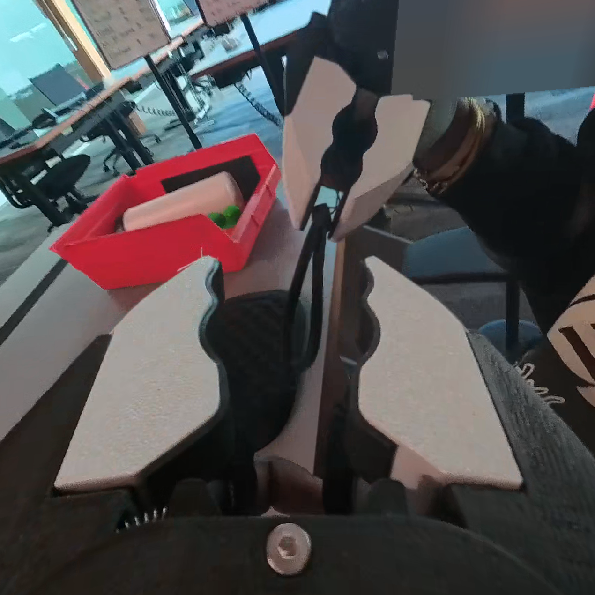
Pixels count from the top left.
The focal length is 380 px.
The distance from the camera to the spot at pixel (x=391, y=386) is 0.08 metres.
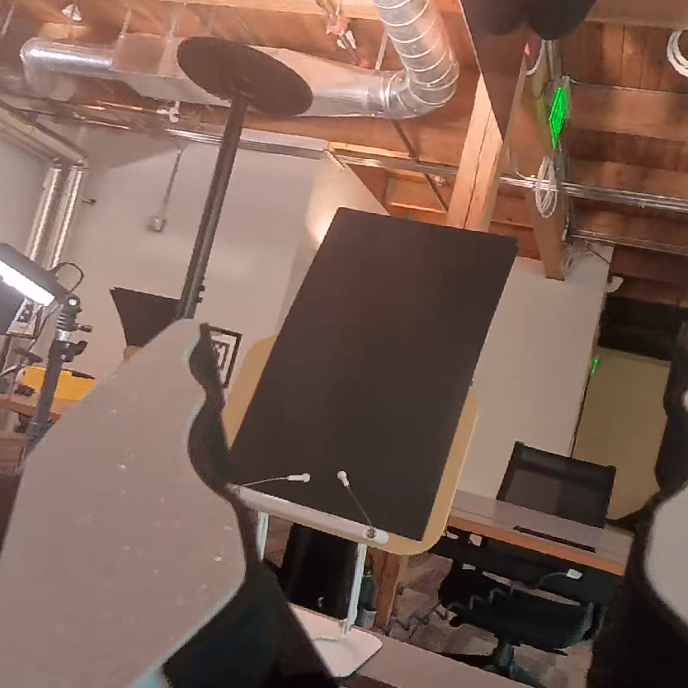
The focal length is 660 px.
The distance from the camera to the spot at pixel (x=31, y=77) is 5.21 metres.
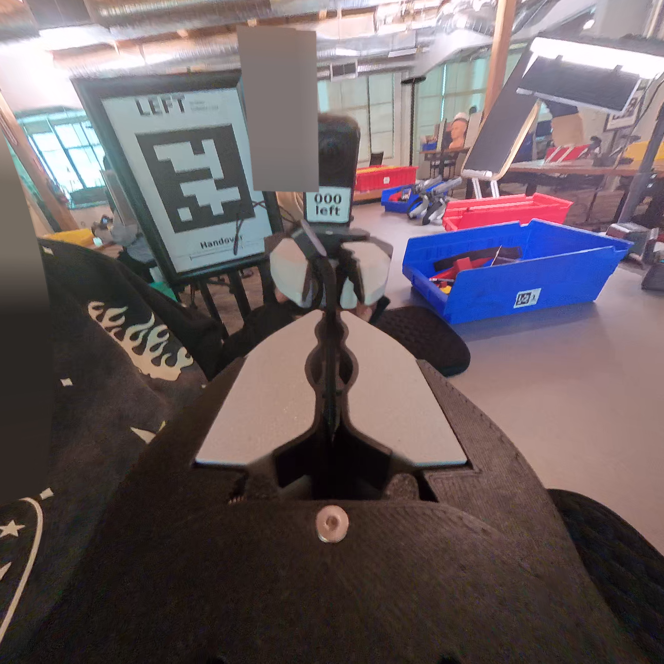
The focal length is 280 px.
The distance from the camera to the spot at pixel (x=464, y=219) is 0.84 metres.
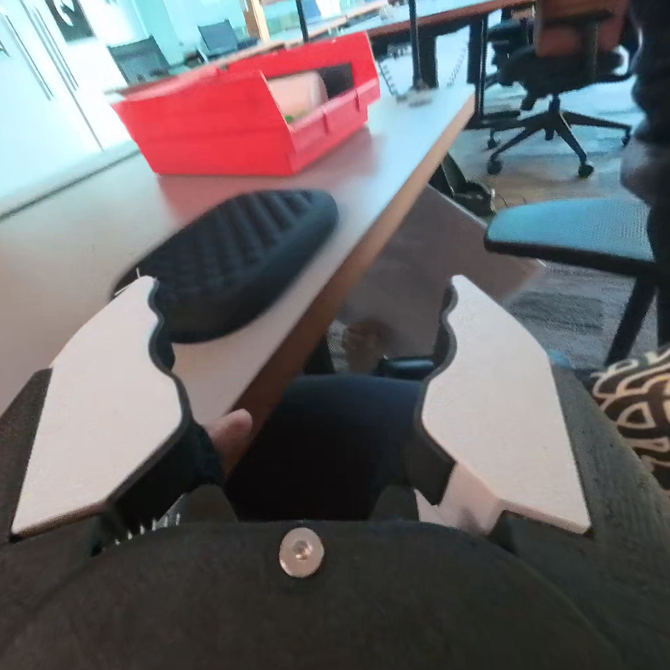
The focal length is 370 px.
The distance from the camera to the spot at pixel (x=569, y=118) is 1.88 metres.
